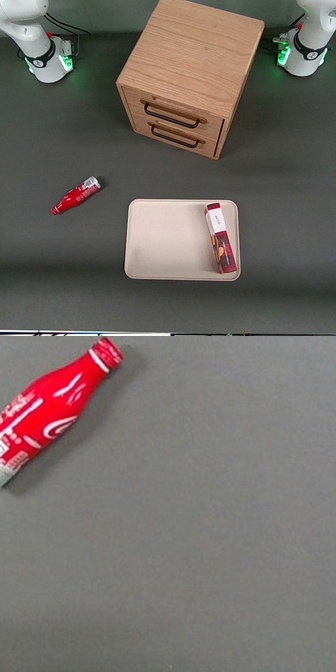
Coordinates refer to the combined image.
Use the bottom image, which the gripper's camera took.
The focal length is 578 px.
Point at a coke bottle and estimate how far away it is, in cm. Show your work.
Position in the image: (36, 419)
Edges: (21, 392), (60, 436)
Apparent span = √((60 - 21)² + (436 - 392)²) = 59 px
Physical span ≈ 5.2 cm
Distance = focal length × physical span / apparent span = 578 × 5.2 / 59 = 50.9 cm
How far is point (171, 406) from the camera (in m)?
0.572
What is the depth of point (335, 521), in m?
0.582
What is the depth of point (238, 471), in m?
0.577
